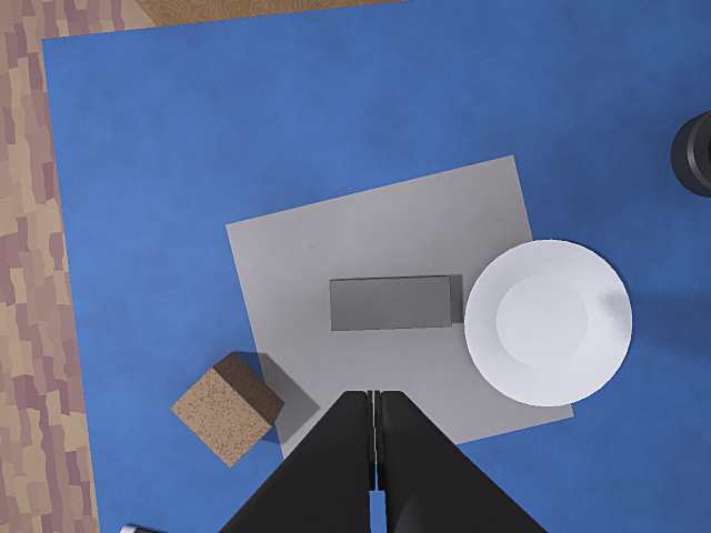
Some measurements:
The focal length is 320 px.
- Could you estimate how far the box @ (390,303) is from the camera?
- 32.5 cm.
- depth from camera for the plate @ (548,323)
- 34.2 cm.
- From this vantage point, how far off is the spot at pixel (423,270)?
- 34.6 cm.
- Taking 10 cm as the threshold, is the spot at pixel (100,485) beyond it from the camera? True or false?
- True.
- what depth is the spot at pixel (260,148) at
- 34.4 cm.
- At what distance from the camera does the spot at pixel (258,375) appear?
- 34.8 cm.
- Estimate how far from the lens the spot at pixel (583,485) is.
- 35.0 cm.
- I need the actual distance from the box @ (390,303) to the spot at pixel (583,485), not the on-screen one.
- 29.2 cm.
